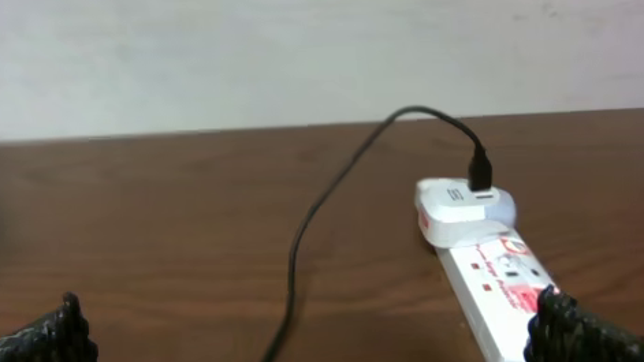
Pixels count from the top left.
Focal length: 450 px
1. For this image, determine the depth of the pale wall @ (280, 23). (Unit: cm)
~55.1 cm.
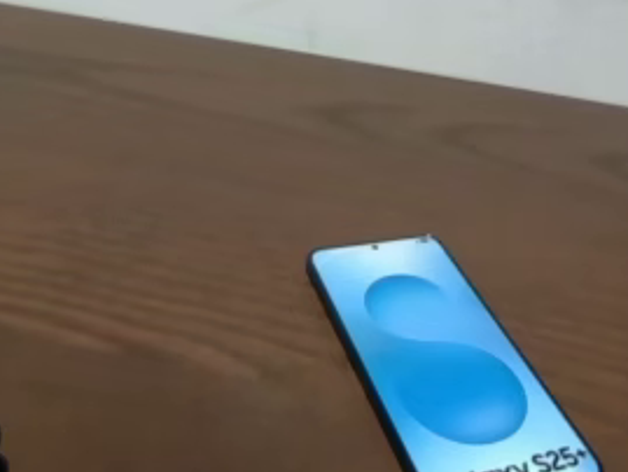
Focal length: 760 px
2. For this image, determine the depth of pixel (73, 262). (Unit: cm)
~36.7 cm.
